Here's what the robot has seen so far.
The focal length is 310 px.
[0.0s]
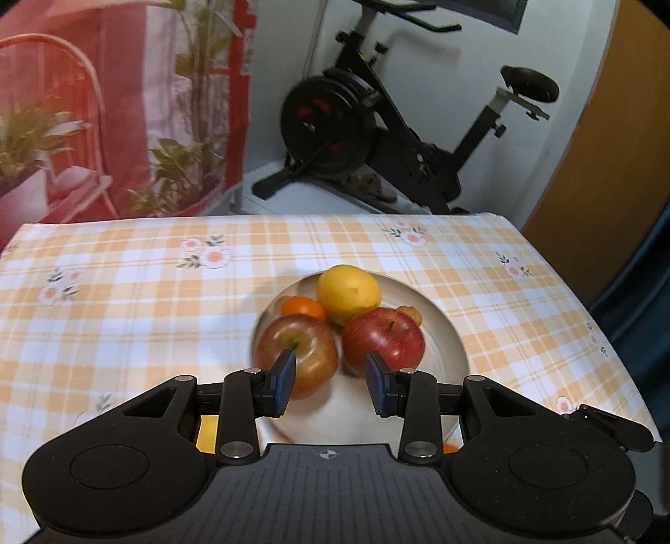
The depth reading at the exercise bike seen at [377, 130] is 44.7 inches.
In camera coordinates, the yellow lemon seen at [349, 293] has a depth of 10.5 inches.
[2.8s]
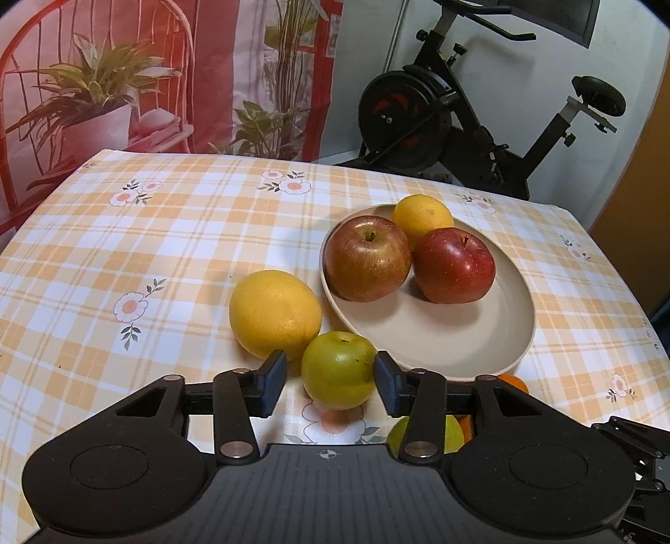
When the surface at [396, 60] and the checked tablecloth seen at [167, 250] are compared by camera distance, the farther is the surface at [396, 60].
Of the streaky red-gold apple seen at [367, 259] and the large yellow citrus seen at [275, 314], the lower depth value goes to the large yellow citrus.
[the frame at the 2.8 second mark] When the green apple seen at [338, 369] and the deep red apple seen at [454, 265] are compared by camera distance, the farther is the deep red apple.
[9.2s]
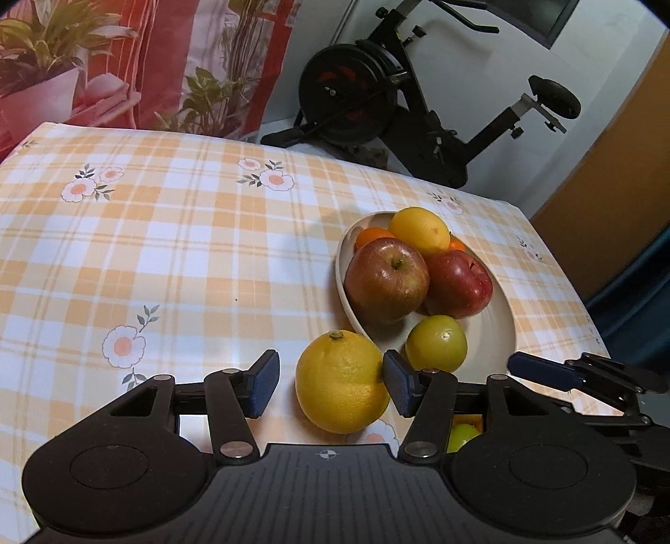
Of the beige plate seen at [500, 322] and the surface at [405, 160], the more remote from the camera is the surface at [405, 160].
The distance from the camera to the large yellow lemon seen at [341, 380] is 5.7 inches.
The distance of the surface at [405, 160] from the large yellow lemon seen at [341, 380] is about 49.3 inches.
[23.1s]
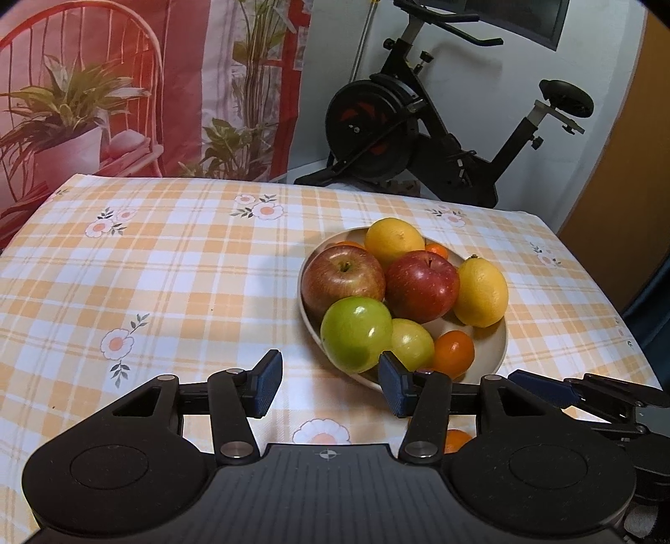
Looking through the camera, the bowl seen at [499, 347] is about 9.6 inches away.
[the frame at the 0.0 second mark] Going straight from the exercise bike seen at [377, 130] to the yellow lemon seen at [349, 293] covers 42.6 inches.
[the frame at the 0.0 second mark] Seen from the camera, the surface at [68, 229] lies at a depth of 13.1 inches.
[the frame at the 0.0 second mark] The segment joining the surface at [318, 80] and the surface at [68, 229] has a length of 44.0 inches.
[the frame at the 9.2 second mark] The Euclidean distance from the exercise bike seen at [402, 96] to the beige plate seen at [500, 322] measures 45.9 inches.
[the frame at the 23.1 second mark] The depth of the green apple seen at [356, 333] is 7.1 inches.
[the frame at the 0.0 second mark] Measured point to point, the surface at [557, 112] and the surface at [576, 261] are 27.9 inches apart.
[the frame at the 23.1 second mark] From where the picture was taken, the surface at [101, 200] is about 13.3 inches away.
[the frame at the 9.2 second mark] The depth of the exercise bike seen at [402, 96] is 43.7 inches.
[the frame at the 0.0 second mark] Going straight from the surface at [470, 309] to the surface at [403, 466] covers 13.2 inches.
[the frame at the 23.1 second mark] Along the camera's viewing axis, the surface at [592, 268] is 25.3 inches out.
